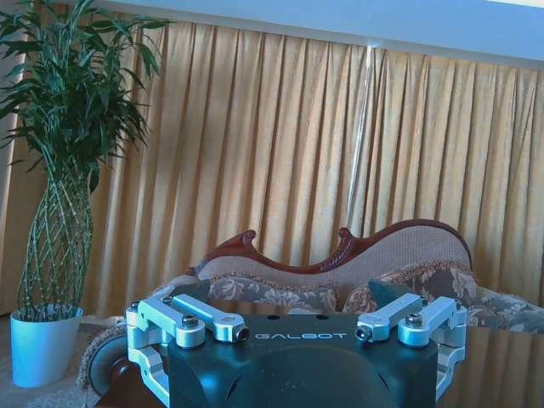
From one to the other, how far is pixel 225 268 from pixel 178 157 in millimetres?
1043

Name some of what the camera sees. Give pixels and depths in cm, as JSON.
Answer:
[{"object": "sofa", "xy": [339, 271], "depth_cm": 197.4}]

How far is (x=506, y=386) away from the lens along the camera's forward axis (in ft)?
1.69

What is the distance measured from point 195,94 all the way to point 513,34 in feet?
6.93

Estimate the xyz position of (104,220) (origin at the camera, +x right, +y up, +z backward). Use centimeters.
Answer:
(-124.3, -8.9, -245.9)

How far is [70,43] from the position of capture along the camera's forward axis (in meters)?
1.73

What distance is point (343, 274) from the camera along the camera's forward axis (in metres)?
1.96

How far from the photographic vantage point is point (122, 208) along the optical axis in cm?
247.2

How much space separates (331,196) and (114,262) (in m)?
1.68

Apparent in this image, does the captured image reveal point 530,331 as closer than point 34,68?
Yes

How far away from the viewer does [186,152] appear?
249.6cm

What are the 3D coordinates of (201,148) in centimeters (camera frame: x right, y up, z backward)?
(-54.1, 45.0, -250.2)

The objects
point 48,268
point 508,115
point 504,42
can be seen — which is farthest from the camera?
point 508,115

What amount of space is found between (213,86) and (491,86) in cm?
217.0

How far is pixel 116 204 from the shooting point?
8.048 ft

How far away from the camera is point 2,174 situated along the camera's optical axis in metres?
2.35

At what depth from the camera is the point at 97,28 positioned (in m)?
2.02

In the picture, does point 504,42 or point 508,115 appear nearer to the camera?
point 504,42
